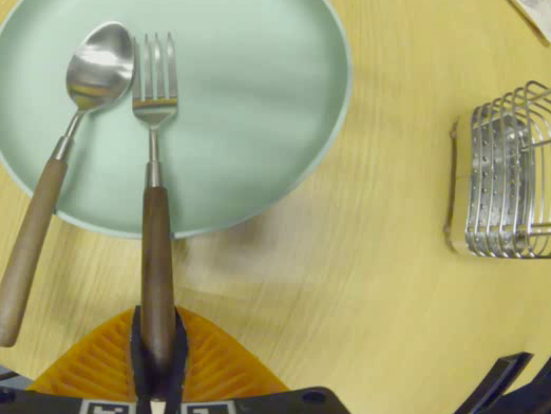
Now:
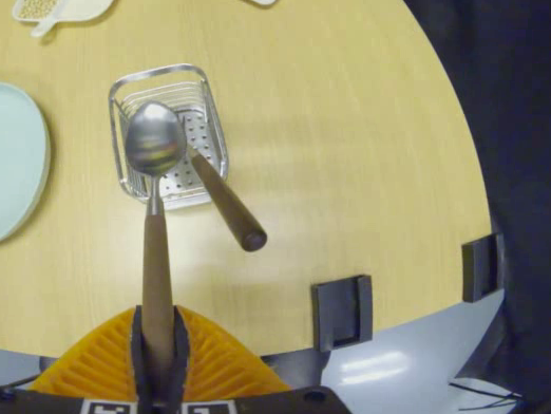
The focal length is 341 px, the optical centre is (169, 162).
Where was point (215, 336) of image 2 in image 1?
on the gripper
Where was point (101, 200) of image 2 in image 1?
[382, 212]
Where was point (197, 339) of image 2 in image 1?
on the gripper
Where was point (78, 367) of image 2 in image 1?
on the gripper
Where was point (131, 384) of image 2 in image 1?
on the gripper
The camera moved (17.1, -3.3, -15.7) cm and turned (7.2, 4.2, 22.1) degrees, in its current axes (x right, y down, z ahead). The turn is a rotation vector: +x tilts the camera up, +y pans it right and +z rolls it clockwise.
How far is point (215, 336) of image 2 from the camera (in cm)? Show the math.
Same point in image 1: it moves with the camera, so can't triangulate
Depth ≈ 10.7 cm
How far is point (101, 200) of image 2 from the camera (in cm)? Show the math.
Same point in image 1: (382, 212)
Lens distortion: too large to triangulate
Depth ≈ 31.5 cm
